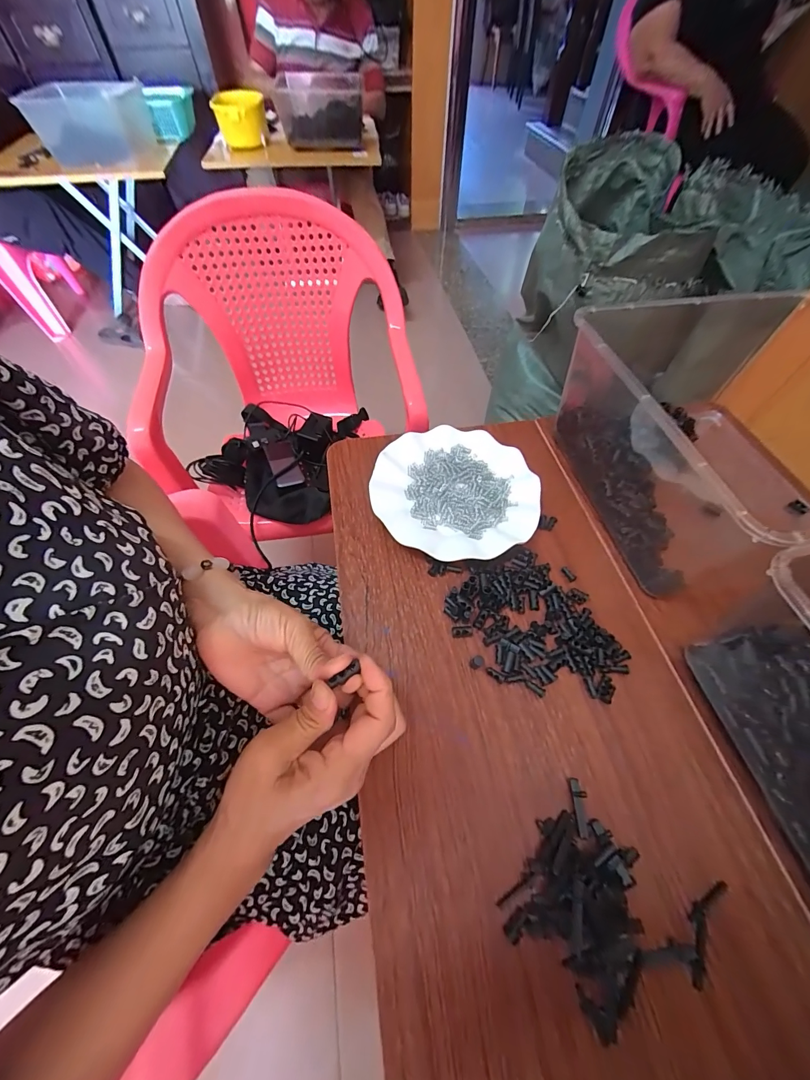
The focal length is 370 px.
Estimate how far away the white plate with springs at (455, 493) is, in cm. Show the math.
Endpoints: (368, 491), (541, 491)
Real size ≈ 19.8 cm
Size in the image = 541 − 368 = 173 px
Depth = focal length × real size / size in the image = 370 × 19.8 / 173 = 42.3 cm
